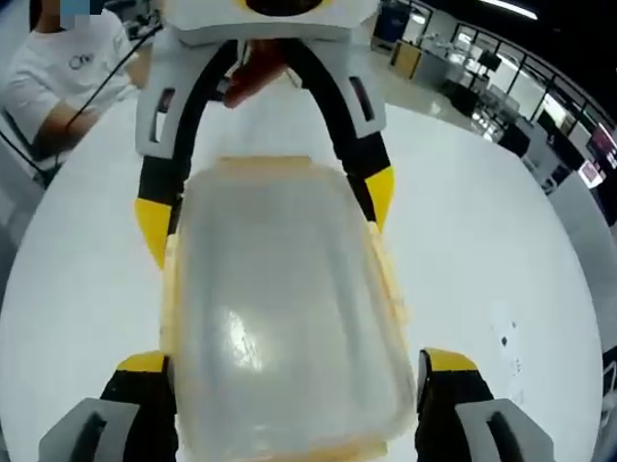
Q: What is the distance between the camera and the point at (152, 117)?
A: 9.0 cm
Q: Which of the point at (150, 127) and the point at (158, 293) is the camera farther from?
A: the point at (158, 293)
Q: In this picture, how far from the camera is the point at (292, 123)?
A: 33.5 cm
Q: Would you say the point at (482, 132) or the point at (445, 218) is farther from the camera?
A: the point at (482, 132)
